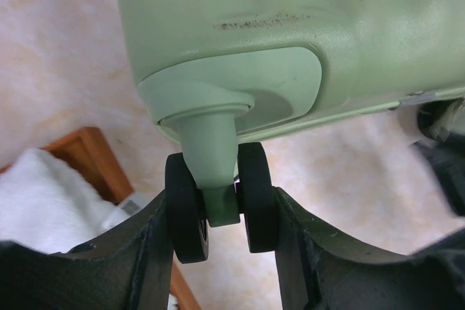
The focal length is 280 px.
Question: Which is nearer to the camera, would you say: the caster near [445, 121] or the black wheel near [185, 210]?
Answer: The black wheel is nearer.

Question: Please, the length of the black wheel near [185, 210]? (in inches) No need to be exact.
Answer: It's 2 inches long.

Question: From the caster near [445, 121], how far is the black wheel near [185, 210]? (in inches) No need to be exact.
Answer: The distance is about 15 inches.

